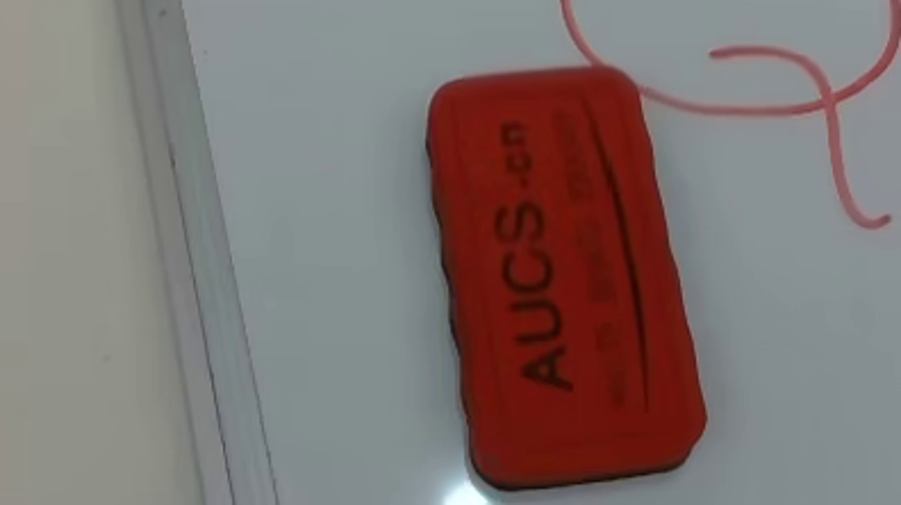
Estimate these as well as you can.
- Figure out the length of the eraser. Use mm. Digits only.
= 112
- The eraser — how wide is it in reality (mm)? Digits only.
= 59
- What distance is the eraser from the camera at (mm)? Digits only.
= 351
